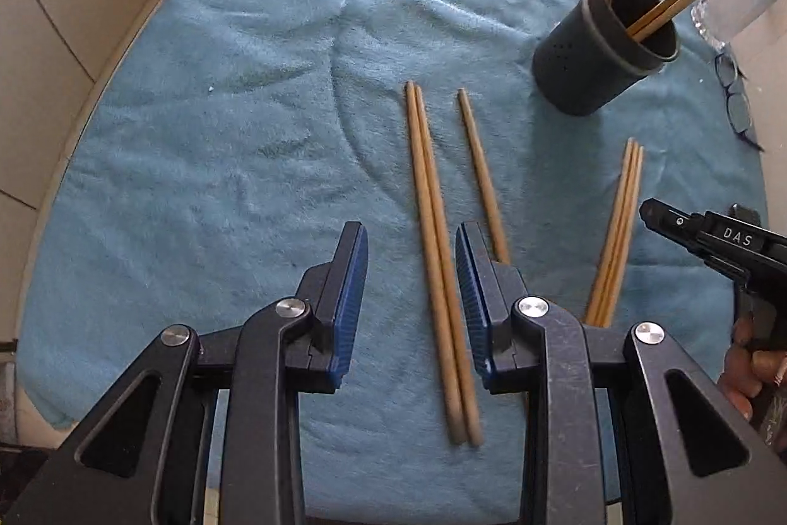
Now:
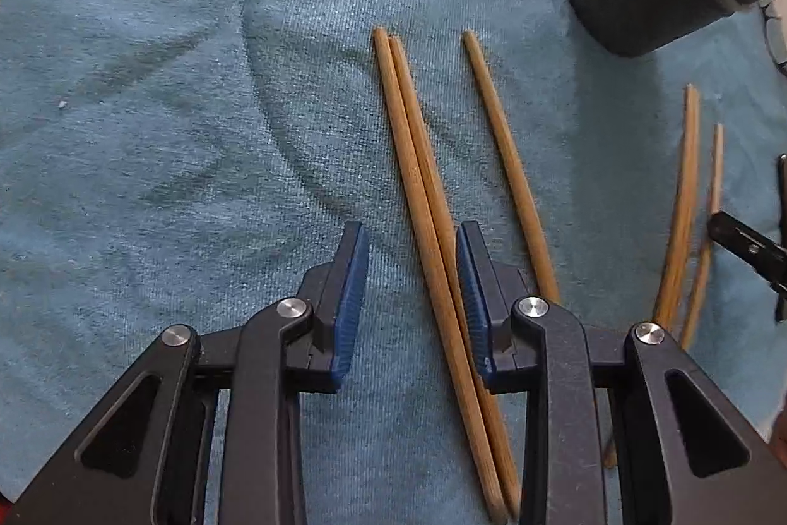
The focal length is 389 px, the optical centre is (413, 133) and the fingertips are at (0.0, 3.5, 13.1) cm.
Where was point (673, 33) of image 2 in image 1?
[600, 96]
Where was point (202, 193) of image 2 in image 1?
[298, 152]
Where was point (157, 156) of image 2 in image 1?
[272, 129]
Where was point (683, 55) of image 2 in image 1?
[625, 118]
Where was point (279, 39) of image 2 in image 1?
[352, 79]
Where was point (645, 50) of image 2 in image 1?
[587, 112]
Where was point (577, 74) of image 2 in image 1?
[534, 121]
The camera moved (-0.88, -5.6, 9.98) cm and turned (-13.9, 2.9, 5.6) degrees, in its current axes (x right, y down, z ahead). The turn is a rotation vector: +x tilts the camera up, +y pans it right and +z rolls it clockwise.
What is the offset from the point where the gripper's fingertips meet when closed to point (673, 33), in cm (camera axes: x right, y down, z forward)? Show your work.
Match in image 1: (600, 96)
Lens distortion: too large to triangulate
Depth ≈ 16.0 cm
Right of the camera ≈ 13.2 cm
Down from the camera ≈ -5.0 cm
From the fingertips = (right, down, depth) - fingertips = (13.2, -5.0, 16.0) - (0.0, 3.5, 13.1) = (13.2, -8.5, 2.9) cm
If I closed now, would that point be between the fingertips? no
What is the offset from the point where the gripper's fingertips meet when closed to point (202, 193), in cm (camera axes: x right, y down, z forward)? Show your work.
Match in image 1: (298, 152)
Lens distortion: significant, but it mostly cancels in the depth
With the camera's turn undone = (298, 152) rotated by (13.9, -2.9, -5.6) degrees = (272, 69)
Shift in y = 69 - 193 = -124 px
Pixels from centre = 69 - 133 = -64 px
Depth = (focal length · move down - pixels from centre · move ahead) / shift = (389 · (-5.6) - (-64) · 9.98) / (-124) = (-2178.4 - (-638.72)) / (-124) = -1539.68 / (-124) = 12.4 cm
Right of the camera ≈ -7.6 cm
Down from the camera ≈ 2.1 cm
From the fingertips = (right, down, depth) - fingertips = (-7.6, 2.1, 12.4) - (0.0, 3.5, 13.1) = (-7.6, -1.4, -0.7) cm
If I closed now, would that point be between the fingertips? no
